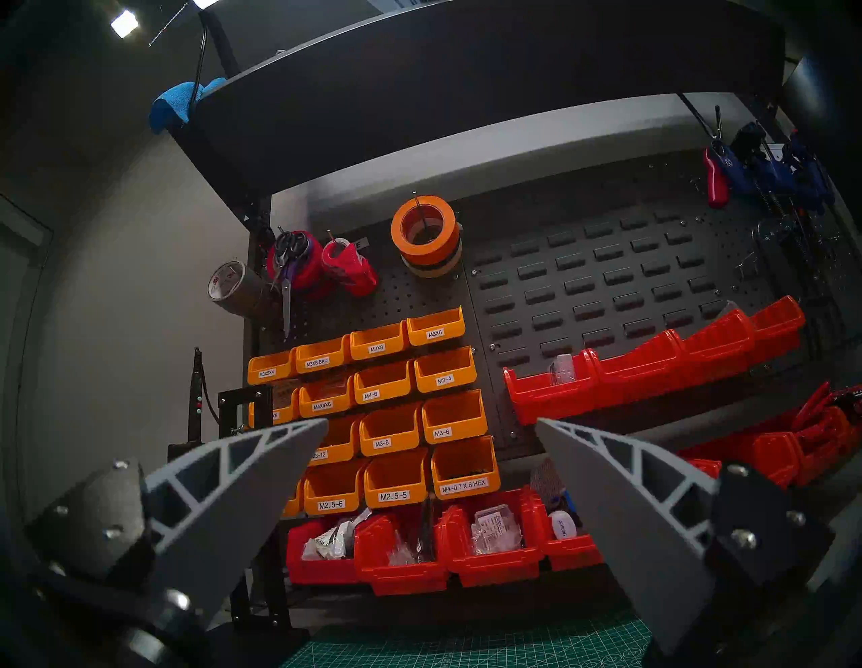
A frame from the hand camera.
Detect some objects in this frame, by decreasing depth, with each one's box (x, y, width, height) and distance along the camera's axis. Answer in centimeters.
orange tape roll: [391, 195, 71, 83]; 59.5 cm
grey tape roll: [208, 260, 74, 66]; 53.4 cm
blue cloth: [148, 77, 79, 57]; 47.4 cm
clear plastic bag: [549, 354, 27, 31]; 40.6 cm
clear plastic bag: [471, 504, 51, 51]; 40.0 cm
clear plastic bag: [388, 531, 29, 35]; 38.3 cm
red plastic bin: [503, 350, 95, 75]; 37.8 cm
red plastic bin: [354, 505, 95, 91]; 36.7 cm
red plastic bin: [585, 330, 99, 76]; 35.8 cm
red plastic bin: [286, 513, 80, 72]; 35.1 cm
red plastic bin: [435, 487, 108, 100]; 34.9 cm
red plastic bin: [681, 309, 74, 77]; 34.5 cm
green cutting mat: [282, 611, 369, 57]; 33.7 cm
white bottle: [549, 510, 28, 29]; 32.2 cm
red plastic bin: [532, 493, 71, 78]; 29.8 cm

